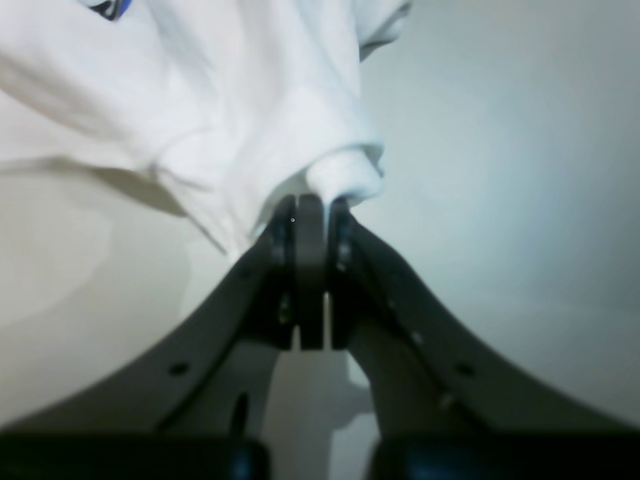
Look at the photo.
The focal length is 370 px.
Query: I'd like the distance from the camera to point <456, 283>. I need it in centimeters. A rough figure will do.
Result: 22 cm
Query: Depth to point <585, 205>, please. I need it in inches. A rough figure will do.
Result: 9 in
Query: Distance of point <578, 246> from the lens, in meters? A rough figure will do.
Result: 0.23 m
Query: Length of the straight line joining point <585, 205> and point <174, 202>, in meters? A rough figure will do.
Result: 0.25 m
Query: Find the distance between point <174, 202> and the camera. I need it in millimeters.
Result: 193 mm
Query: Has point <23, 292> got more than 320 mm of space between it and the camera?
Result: no
